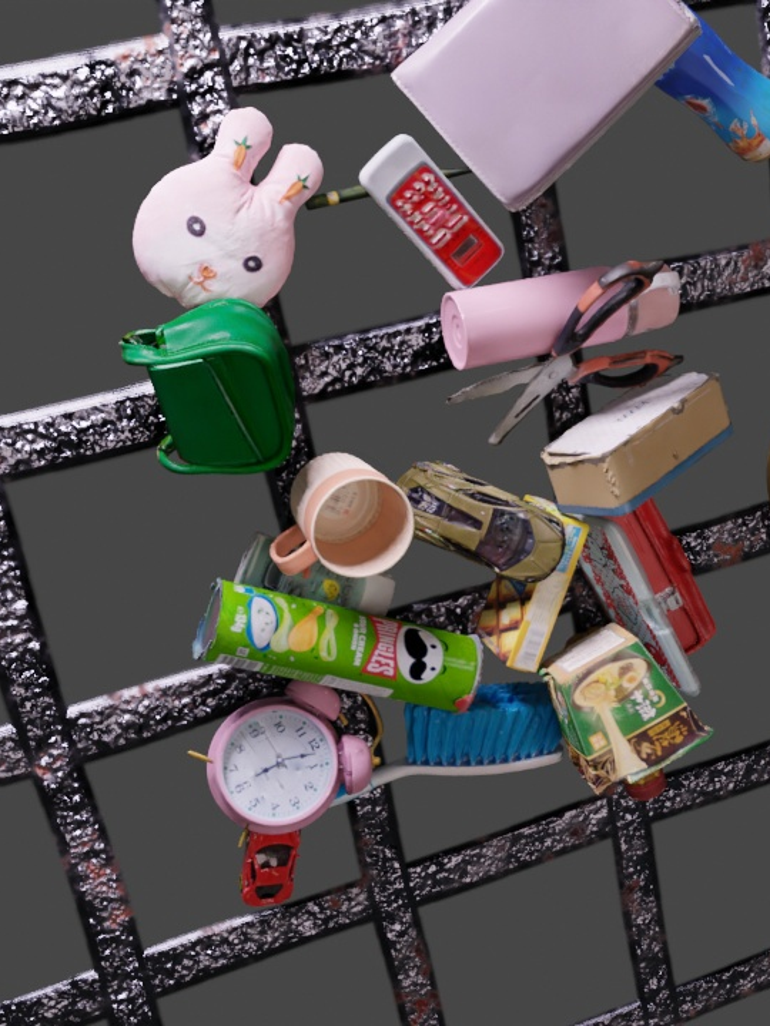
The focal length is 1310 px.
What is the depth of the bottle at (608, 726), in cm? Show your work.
Edges: (613, 625), (638, 800)
Actual span across the line of sight ≈ 16.8 cm
Span in pixels = sqrt((638 - 613)^2 + (800 - 625)^2) = 177 px
Distance from the camera = focal length * actual span / span in pixels = 1310 * 16.8 / 177 = 124.3 cm
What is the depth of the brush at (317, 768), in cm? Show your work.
Edges: (208, 774), (558, 725)
Actual span across the line of sight ≈ 32.0 cm
Span in pixels = sqrt((558 - 208)^2 + (774 - 725)^2) = 353 px
Distance from the camera = focal length * actual span / span in pixels = 1310 * 32.0 / 353 = 118.8 cm
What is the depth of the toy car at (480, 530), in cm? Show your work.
Edges: (396, 482), (562, 555)
Actual span across the line of sight ≈ 15.4 cm
Span in pixels = sqrt((562 - 396)^2 + (555 - 482)^2) = 181 px
Distance from the camera = focal length * actual span / span in pixels = 1310 * 15.4 / 181 = 111.5 cm
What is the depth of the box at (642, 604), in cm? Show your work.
Edges: (586, 515), (696, 696)
Actual span across the line of sight ≈ 19.2 cm
Span in pixels = sqrt((696 - 586)^2 + (696 - 515)^2) = 212 px
Distance from the camera = focal length * actual span / span in pixels = 1310 * 19.2 / 212 = 118.6 cm
